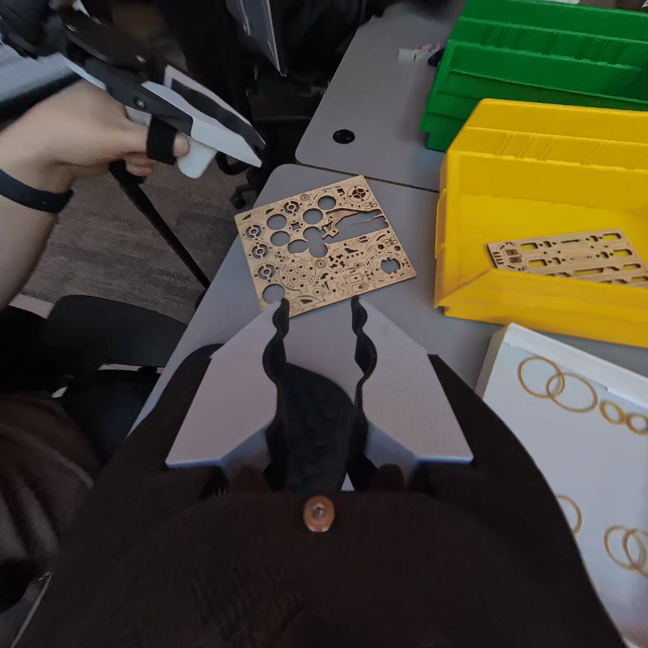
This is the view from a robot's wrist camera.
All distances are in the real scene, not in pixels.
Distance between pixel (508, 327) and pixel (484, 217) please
Measured in 3D, the distance from pixel (508, 327) to pixel (484, 217) is 17cm.

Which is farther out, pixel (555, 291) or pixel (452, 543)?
From the camera's viewpoint, the farther of pixel (555, 291) and pixel (452, 543) is pixel (555, 291).

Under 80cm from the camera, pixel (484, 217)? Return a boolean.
true

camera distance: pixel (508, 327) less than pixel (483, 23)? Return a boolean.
true

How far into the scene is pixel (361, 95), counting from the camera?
Judging by eye, pixel (361, 95) is 47cm from the camera.

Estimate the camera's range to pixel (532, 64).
The depth at pixel (532, 64) is 43cm.

